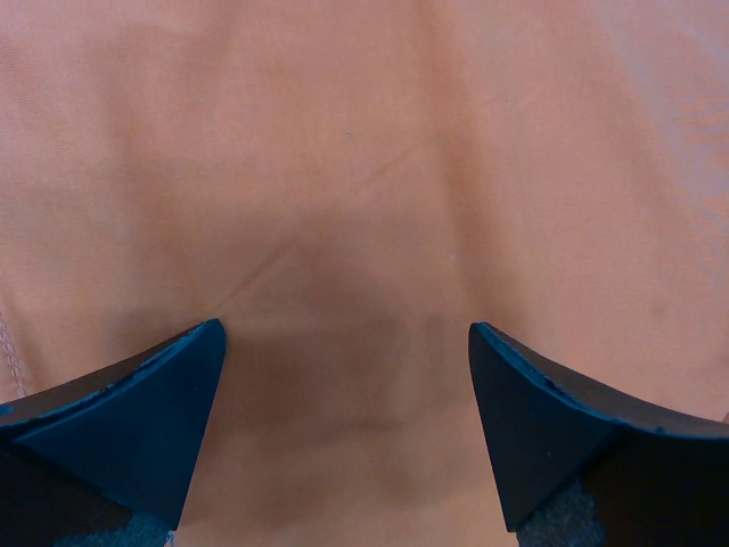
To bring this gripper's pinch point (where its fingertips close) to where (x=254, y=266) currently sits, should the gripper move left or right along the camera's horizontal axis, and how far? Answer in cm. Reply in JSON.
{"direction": "left", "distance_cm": 3.3}

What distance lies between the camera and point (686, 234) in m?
0.208

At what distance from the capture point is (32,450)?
0.064 m

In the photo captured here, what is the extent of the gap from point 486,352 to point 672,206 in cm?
14.3

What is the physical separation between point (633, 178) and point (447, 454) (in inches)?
5.75

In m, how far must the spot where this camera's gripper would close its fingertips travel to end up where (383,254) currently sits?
0.035

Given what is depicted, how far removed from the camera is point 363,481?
174 millimetres

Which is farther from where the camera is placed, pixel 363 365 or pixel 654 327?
pixel 654 327

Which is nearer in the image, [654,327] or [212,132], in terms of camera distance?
[212,132]

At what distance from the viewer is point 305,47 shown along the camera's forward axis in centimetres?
15.7

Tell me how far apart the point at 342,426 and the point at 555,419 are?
101 millimetres

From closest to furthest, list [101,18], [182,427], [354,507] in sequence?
[182,427], [101,18], [354,507]

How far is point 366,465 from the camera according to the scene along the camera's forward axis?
0.173 meters

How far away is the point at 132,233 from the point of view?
0.146 m

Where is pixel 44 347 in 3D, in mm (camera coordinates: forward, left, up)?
(142, 101, -22)

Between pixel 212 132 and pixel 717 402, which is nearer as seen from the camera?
pixel 212 132

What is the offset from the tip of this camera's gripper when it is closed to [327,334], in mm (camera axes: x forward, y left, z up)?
(16, 8, -3)

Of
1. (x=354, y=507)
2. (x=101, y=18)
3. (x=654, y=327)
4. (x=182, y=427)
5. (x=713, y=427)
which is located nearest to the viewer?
(x=713, y=427)

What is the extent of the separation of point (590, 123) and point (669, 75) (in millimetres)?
51

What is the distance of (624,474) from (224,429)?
0.131m

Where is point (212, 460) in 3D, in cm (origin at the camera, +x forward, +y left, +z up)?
(15.8, 5.3, -6.5)

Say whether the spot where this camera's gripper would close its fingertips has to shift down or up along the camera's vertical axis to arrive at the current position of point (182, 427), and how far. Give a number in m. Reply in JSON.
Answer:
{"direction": "down", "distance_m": 0.022}

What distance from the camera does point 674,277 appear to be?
0.681 ft

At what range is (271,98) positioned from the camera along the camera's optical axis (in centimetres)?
15.5

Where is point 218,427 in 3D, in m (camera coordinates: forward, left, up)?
(0.157, 0.051, -0.053)

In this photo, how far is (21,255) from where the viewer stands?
0.138 metres

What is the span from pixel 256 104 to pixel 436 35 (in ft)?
0.242
